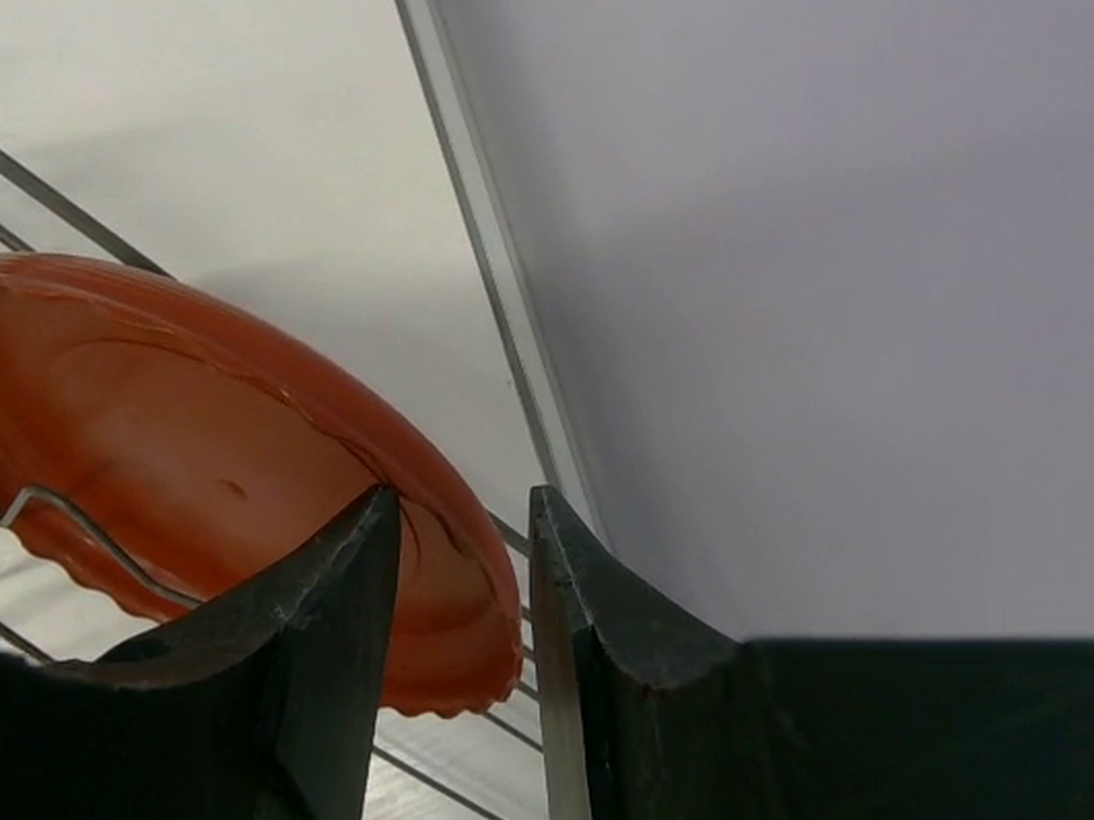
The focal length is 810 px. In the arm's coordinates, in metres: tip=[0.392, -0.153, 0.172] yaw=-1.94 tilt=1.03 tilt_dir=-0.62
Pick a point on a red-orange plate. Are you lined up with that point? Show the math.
Red-orange plate: at (99, 384)
Where the gripper would land, going straight down: (460, 503)
Error right in the image ~ -0.066 m
Error up in the image ~ 0.027 m
Image right, in the arm's axes = (cos(yaw), sin(yaw)) = (cos(-1.94), sin(-1.94)) = (-0.361, -0.933)
Image up, in the arm's axes = (-sin(yaw), cos(yaw)) = (0.933, -0.361)
Move = error right * image right + error up * image up = -0.066 * (-0.361, -0.933) + 0.027 * (0.933, -0.361) = (0.049, 0.052) m
New position = tip + move = (0.392, -0.153) + (0.049, 0.052) = (0.441, -0.101) m
Distance to move = sqrt(0.049**2 + 0.052**2) = 0.071 m
Lined up (within 0.02 m)? 0.071 >= 0.02, so no
